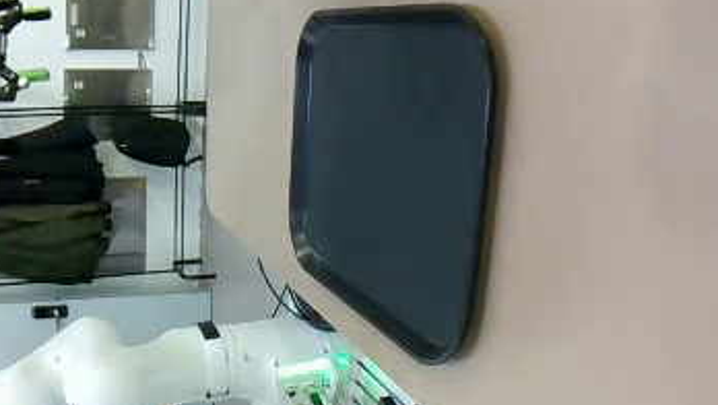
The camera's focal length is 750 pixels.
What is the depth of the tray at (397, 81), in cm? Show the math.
Real size ≈ 26.5 cm
Opposite edges: (383, 331), (399, 7)
Size in pixels = √((399 − 383)² + (331 − 7)²) = 324 px
Depth = focal length × real size ÷ size in pixels = 750 × 26.5 ÷ 324 = 61.3 cm
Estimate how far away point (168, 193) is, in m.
4.534
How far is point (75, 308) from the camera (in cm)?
429.6
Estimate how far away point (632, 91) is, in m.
0.350
